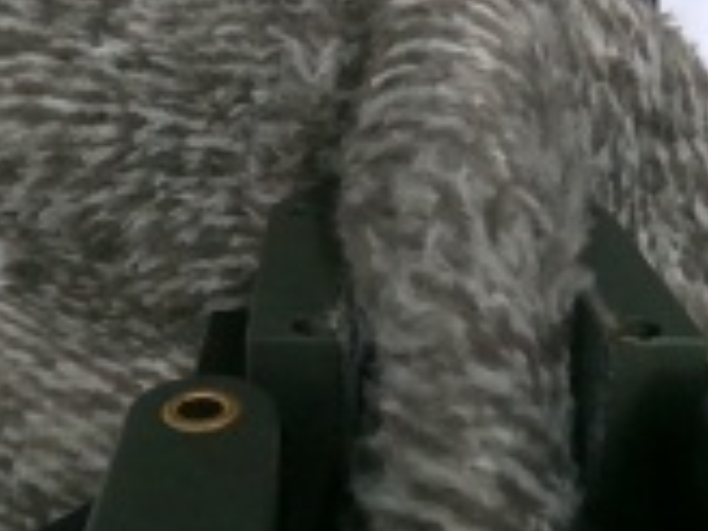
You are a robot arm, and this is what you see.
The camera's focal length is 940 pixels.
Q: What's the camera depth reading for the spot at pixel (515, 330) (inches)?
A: About 2.9 inches.
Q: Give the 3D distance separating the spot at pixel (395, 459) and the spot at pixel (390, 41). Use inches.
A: About 1.4 inches.
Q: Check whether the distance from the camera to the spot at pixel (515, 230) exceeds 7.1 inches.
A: No.
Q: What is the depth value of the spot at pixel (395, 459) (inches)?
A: About 2.9 inches.
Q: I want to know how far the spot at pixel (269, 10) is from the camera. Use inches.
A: About 3.7 inches.
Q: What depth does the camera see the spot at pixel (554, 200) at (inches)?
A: About 3.2 inches.
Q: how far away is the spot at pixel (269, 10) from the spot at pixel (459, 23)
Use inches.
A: About 0.9 inches.
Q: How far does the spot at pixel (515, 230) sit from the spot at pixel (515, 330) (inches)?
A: About 0.3 inches.
